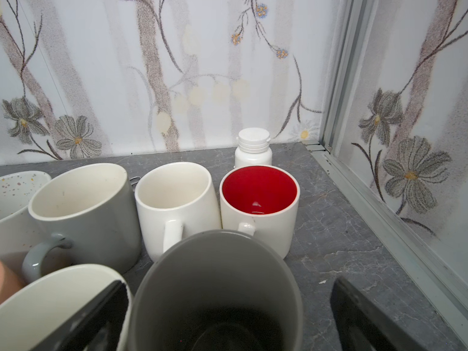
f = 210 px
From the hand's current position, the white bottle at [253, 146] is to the right.
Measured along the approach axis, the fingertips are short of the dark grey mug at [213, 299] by 4.0 cm.
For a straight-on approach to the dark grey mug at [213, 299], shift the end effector 0.9 cm to the left and 6.6 cm down.
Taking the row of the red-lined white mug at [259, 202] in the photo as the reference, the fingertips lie below it.
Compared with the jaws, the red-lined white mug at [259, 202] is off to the right.
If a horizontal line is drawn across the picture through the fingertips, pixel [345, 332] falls below it.
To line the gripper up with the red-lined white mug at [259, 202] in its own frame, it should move 4.3 cm to the right and 6.0 cm down.
